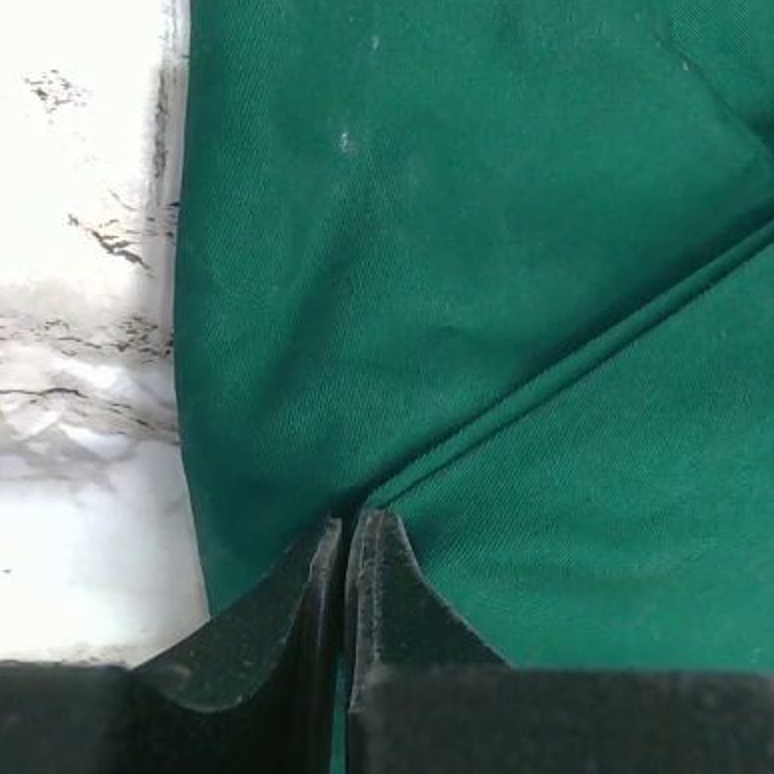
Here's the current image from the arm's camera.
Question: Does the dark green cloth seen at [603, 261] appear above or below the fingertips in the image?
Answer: The dark green cloth seen at [603, 261] appears above the fingertips in the image.

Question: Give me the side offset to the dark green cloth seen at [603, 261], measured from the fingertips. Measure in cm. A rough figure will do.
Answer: Maybe 6 cm to the right.

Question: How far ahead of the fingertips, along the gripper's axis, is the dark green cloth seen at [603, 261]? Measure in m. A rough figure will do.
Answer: I'd say 0.08 m.

